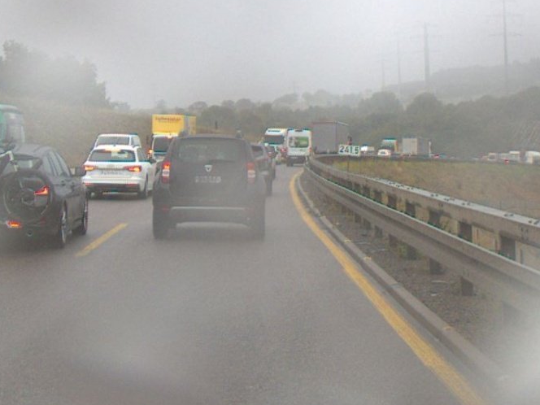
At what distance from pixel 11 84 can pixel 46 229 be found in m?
1.92

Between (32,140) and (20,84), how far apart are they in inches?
27.7

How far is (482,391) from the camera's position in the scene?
27.1 ft

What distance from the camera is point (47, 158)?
674 inches

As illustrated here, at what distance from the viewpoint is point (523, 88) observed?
22.3 feet

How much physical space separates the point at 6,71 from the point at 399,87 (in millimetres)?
16059

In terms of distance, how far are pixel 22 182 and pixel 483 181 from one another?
36.1 ft

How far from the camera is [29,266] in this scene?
664 inches

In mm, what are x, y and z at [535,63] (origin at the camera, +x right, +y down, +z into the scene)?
(1389, -695, 6883)

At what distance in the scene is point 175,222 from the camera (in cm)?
2008

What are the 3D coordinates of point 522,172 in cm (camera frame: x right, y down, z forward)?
(131, -15, 687)

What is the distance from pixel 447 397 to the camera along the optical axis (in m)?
8.04

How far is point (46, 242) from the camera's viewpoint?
17.4 meters

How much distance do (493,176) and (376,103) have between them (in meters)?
24.8

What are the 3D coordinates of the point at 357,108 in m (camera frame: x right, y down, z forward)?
(2.10, -2.15, 31.46)

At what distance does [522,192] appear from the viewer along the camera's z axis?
6.89 metres

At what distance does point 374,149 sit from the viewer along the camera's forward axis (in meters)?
31.5
